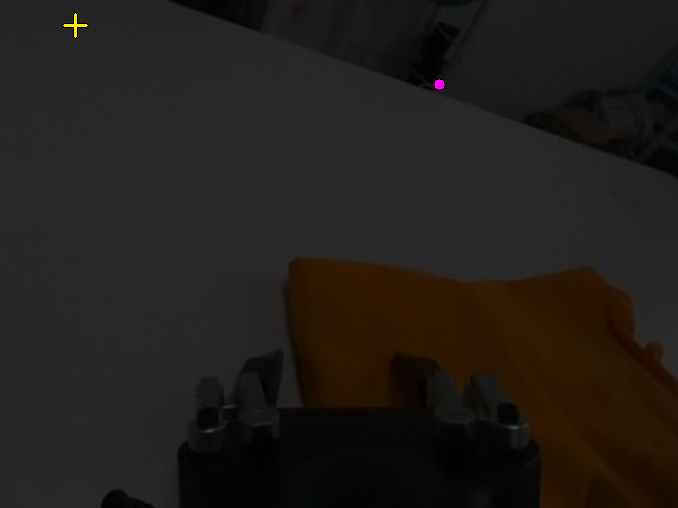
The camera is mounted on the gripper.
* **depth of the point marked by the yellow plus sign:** 37.7cm
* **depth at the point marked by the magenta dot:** 214.4cm
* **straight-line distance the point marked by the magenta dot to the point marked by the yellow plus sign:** 198.6cm
